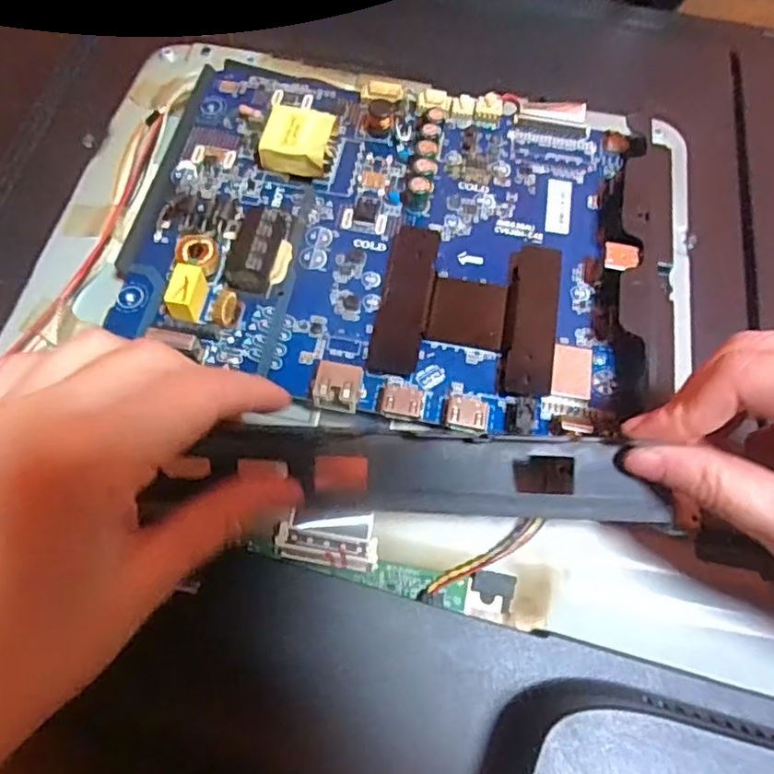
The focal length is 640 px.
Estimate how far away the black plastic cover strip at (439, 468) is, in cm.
20.6
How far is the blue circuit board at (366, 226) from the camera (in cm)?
27.8
